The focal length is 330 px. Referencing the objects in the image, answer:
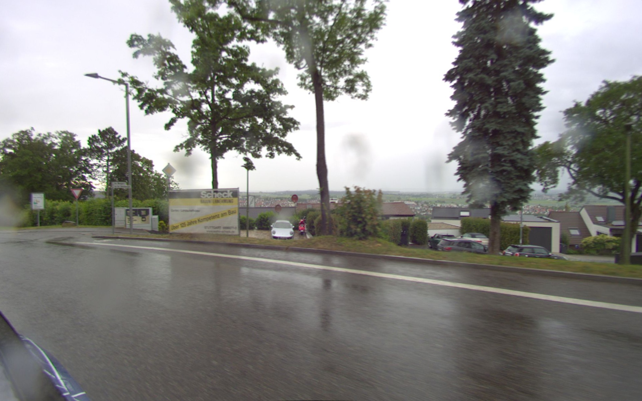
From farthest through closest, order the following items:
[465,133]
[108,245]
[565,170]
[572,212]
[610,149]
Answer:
[572,212], [565,170], [465,133], [108,245], [610,149]

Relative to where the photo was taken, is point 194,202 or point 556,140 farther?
point 556,140

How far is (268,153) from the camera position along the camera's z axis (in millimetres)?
16692

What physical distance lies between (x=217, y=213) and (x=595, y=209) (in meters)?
46.4

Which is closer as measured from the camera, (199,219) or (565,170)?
(199,219)

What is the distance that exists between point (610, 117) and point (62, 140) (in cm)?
7257

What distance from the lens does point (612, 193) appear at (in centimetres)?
1407

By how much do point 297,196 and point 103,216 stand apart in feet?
71.4

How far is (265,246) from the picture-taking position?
10055 millimetres

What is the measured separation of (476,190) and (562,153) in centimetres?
565

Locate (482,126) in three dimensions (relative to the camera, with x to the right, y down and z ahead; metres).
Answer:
(6.13, -2.59, 12.27)

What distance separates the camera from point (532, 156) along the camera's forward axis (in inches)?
473

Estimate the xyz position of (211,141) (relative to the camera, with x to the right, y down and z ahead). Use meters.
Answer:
(-4.30, -2.31, 13.68)

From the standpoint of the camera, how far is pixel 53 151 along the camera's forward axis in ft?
209

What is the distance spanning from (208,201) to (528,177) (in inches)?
480

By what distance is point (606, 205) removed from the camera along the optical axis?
4046 cm

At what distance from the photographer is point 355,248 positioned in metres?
8.48

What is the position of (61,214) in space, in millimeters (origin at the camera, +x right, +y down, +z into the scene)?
(-26426, 1520, 34641)

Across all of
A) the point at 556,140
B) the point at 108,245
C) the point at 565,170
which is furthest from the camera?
the point at 565,170

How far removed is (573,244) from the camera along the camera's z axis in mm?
38716

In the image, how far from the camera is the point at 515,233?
2671cm

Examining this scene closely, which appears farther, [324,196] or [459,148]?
[459,148]

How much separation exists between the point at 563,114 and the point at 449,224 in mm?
26094
